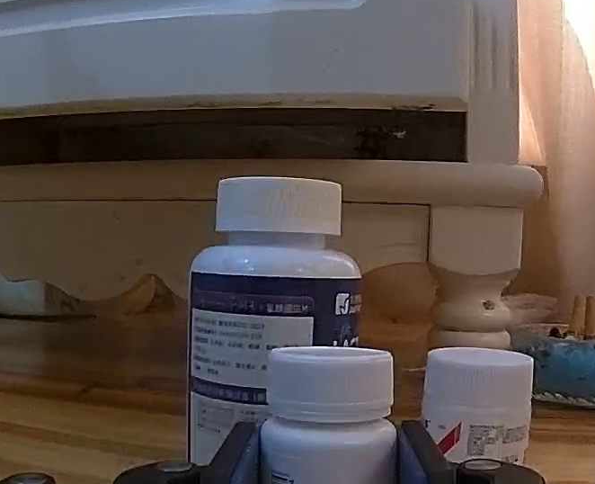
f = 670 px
Input: How far back from the lens is the spot at 590,414 (inches)? Answer in a sentence.
Output: The spot at 590,414 appears at a camera distance of 14.2 inches.
Input: Work out how far the spot at 231,88 is from the camera's viewpoint. [inches] Answer in a sentence.
Output: The depth at the spot at 231,88 is 9.7 inches.
Input: The spot at 304,49 is how far from the camera (inches)? Answer in a sentence.
Output: The spot at 304,49 appears at a camera distance of 9.5 inches.
